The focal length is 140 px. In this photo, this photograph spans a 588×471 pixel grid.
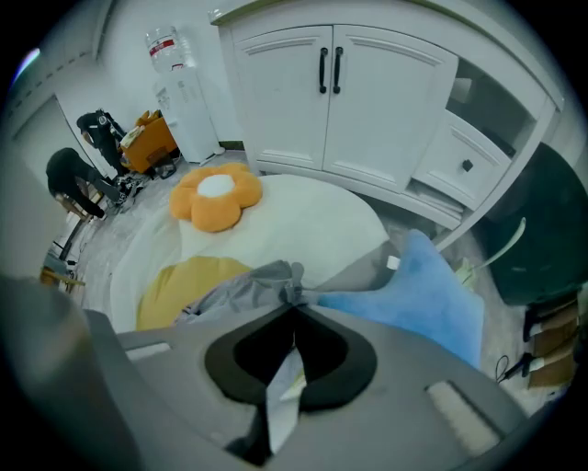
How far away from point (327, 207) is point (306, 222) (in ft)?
0.254

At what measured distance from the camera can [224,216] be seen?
1.168ft

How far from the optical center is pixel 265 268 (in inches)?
10.49

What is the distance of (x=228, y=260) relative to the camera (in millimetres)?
293

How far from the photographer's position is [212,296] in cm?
21.4

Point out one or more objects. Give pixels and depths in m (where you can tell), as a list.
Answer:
- orange flower cushion [218, 198]: 0.366 m
- blue cloth [418, 295]
- water bottle [163, 51]

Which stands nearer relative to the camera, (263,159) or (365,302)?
(365,302)

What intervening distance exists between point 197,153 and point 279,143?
3.494 feet

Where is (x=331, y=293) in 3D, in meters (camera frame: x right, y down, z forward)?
(0.056, 0.085, 0.191)

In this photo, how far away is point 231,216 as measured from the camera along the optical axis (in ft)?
1.206

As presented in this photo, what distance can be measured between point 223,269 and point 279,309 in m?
0.231

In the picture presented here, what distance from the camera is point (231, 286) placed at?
9.00 inches

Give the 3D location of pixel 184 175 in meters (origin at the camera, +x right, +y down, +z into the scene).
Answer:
(-0.996, -0.557, 1.020)

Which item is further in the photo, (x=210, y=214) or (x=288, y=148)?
(x=288, y=148)

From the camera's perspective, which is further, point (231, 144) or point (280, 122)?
point (231, 144)

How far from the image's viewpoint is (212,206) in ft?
1.137

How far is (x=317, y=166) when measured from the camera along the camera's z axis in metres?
0.469

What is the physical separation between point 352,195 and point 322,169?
166 millimetres
